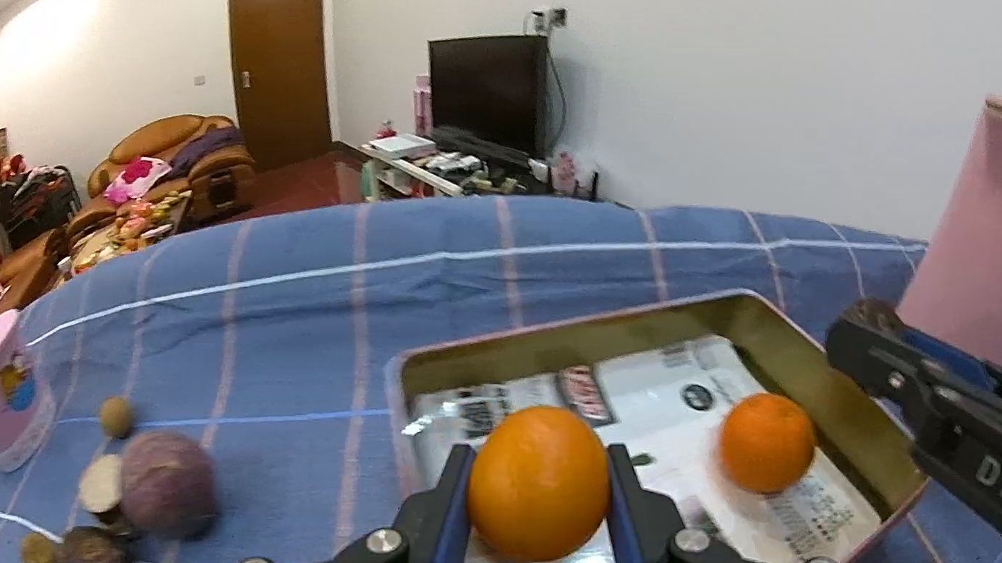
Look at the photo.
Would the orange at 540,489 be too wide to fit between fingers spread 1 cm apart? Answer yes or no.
Yes
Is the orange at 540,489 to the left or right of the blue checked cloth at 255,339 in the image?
Right
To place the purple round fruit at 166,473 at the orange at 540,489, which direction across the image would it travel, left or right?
Right
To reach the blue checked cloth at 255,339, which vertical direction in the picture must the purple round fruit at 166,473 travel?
Up
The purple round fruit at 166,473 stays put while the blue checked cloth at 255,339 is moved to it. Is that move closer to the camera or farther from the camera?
Closer
